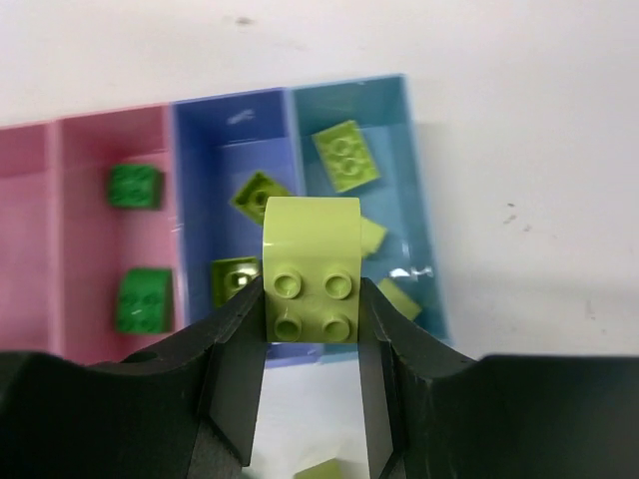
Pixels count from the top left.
Question: Is the distance from the camera to the point at (x=55, y=260) smaller than the distance from the camera to the point at (x=281, y=339)?
a. Yes
b. No
Answer: b

Question: In this picture, how far from the camera is the point at (x=584, y=181)?
a. 64.6 centimetres
b. 14.0 centimetres
c. 30.1 centimetres
Answer: c

Question: How far away from the viewer does the point at (x=397, y=70) sit?
a. 50.6 centimetres
b. 32.1 centimetres
Answer: b

Question: The point at (x=226, y=360) and the point at (x=321, y=166): which of them is farther from the lens?
a. the point at (x=321, y=166)
b. the point at (x=226, y=360)
Answer: a

Question: What depth does the camera see the point at (x=442, y=361) at?
a. 24.1 centimetres
b. 13.2 centimetres
c. 4.0 centimetres
d. 7.2 centimetres
Answer: d

